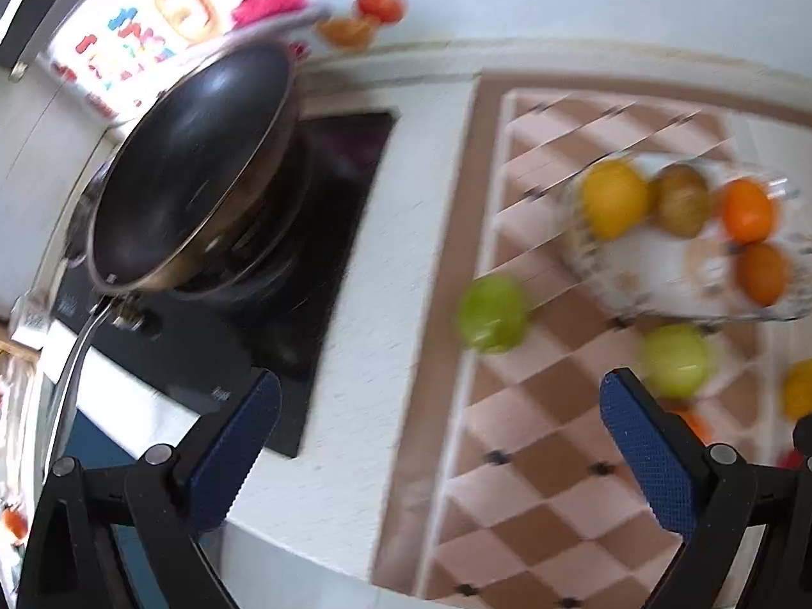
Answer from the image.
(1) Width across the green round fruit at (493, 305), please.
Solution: 5.2 cm.
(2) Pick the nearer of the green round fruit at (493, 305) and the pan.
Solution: The green round fruit.
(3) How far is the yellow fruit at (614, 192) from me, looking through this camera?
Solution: 27.7 cm.
